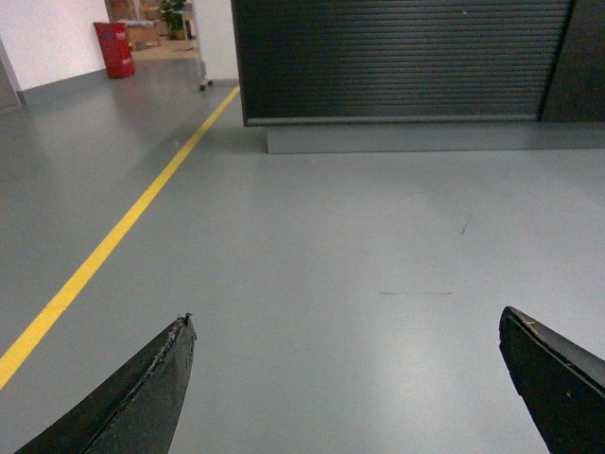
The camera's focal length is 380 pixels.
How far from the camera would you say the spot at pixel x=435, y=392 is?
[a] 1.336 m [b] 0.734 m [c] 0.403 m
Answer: [b] 0.734 m
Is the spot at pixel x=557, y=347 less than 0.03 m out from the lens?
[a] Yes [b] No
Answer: [b] No
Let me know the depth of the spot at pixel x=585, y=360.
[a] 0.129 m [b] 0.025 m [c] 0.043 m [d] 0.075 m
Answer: [d] 0.075 m
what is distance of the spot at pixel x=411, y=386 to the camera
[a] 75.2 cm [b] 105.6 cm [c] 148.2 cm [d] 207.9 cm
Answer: [a] 75.2 cm
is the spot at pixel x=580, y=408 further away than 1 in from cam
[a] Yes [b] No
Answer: [a] Yes
